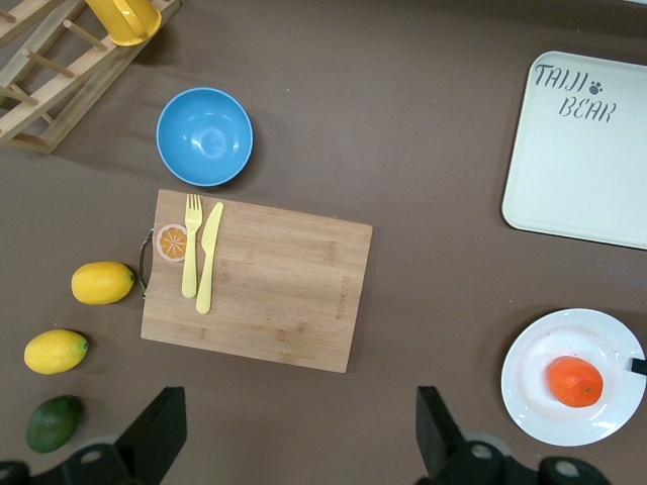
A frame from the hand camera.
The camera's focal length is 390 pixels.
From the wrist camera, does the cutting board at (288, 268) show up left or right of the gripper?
Left.
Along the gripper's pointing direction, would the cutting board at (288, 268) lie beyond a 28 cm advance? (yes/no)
Yes.
